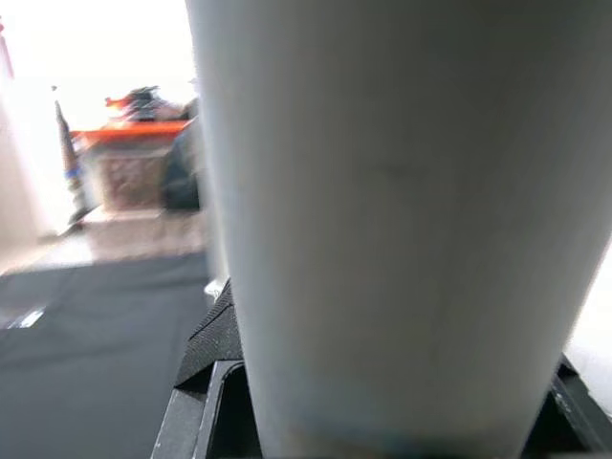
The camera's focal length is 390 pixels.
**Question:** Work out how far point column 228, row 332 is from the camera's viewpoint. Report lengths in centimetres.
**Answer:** ~7.1 centimetres.

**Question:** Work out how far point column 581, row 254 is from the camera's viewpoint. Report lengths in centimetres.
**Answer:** ~4.7 centimetres.

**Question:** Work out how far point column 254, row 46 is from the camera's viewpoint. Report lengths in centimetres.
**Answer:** ~3.9 centimetres.

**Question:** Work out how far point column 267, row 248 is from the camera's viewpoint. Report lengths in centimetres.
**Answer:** ~4.9 centimetres.

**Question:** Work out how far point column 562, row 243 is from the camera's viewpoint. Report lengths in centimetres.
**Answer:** ~4.4 centimetres.

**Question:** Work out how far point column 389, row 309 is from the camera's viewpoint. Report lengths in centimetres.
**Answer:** ~4.6 centimetres.

